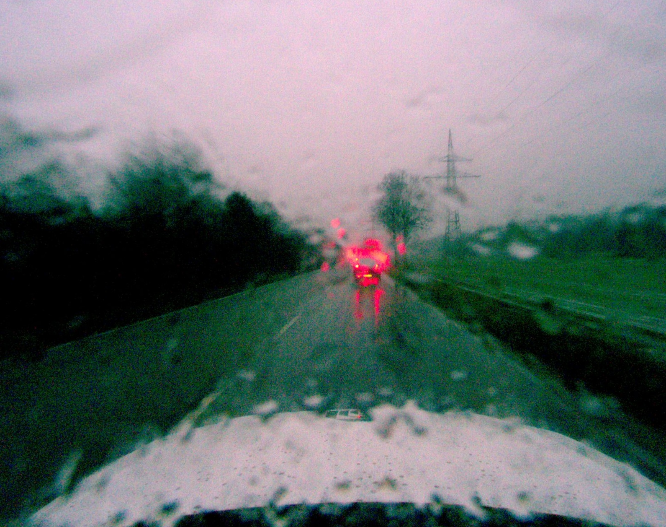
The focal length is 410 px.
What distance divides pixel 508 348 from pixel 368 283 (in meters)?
16.3

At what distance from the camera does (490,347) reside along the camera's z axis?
6873 mm

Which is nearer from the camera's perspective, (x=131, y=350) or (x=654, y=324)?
(x=131, y=350)

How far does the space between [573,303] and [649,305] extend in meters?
3.87

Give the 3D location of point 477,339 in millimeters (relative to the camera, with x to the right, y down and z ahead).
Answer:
(2700, 1389, 7476)

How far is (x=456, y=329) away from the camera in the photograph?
8906 millimetres

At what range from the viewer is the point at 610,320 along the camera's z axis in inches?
656

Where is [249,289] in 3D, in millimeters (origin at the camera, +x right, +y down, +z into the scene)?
(-4132, 1247, 20556)

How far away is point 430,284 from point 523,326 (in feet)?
38.7

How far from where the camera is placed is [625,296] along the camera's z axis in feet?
88.6

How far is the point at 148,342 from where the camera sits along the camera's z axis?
799 centimetres

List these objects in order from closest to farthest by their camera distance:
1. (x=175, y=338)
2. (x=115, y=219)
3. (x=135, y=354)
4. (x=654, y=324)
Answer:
(x=135, y=354), (x=175, y=338), (x=654, y=324), (x=115, y=219)

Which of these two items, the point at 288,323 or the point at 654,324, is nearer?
the point at 288,323

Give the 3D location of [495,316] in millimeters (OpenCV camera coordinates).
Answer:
(3831, 1209, 9346)

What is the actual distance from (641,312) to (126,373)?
2332cm

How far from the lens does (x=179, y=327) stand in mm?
9689

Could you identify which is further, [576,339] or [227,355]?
[576,339]

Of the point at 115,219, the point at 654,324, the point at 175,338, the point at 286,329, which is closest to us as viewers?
the point at 175,338

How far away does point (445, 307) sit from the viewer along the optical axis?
40.4 ft

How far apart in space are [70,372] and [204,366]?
1.84 meters

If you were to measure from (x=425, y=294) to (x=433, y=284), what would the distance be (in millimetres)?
3516

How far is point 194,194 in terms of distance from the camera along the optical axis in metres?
26.5

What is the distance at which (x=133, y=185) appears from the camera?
2441cm
